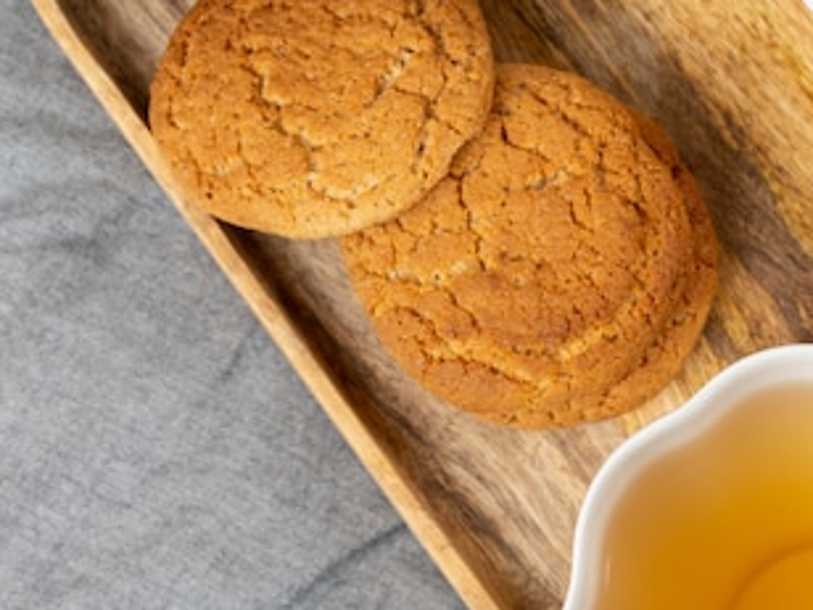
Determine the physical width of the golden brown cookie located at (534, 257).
6 centimetres
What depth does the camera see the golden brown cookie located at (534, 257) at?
46 centimetres
